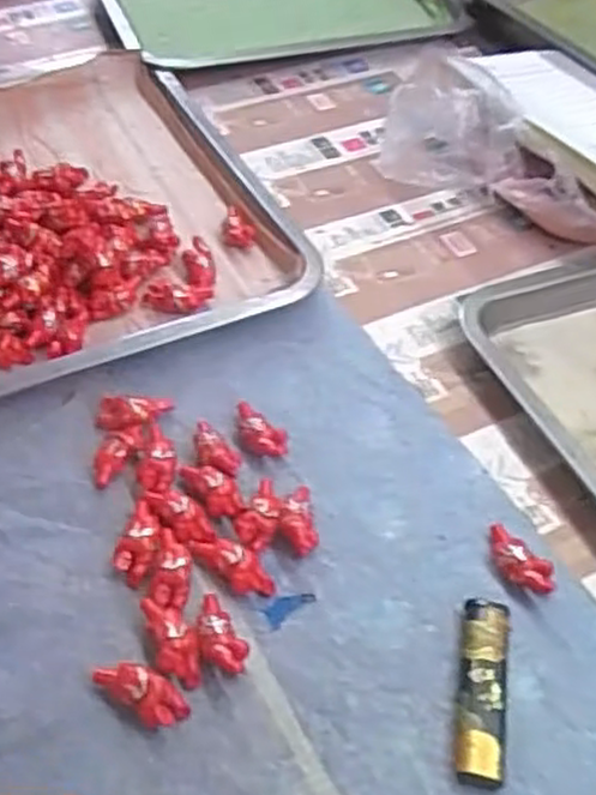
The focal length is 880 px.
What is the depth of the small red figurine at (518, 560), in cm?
42.1
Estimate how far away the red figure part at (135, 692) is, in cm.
37.2
